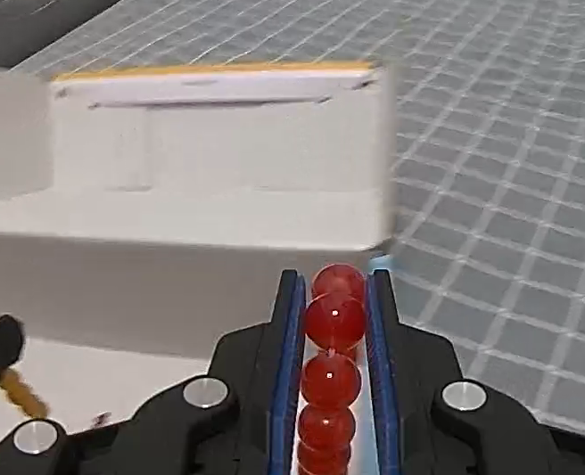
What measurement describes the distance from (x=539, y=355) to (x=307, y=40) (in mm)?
547

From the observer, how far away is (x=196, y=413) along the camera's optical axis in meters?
0.074

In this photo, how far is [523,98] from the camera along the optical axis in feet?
1.910

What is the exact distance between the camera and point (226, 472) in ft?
0.225

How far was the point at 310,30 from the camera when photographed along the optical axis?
0.754 metres

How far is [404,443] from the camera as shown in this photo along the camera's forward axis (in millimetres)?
71

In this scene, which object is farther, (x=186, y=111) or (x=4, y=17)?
(x=4, y=17)

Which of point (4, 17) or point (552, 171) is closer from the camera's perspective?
point (552, 171)

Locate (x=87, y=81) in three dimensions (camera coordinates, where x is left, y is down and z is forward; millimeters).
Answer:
(211, -151, 515)

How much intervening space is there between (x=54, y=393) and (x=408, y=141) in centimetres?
40.5

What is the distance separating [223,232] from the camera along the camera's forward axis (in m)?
0.303

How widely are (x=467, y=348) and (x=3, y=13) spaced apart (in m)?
0.865

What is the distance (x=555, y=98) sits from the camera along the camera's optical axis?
0.574 metres

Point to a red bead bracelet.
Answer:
(331, 376)

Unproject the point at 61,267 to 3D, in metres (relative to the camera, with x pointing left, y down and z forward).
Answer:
(0.144, 0.023, 0.322)

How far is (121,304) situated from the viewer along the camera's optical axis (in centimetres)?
34.1

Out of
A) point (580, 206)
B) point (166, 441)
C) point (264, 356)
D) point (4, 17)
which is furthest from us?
point (4, 17)
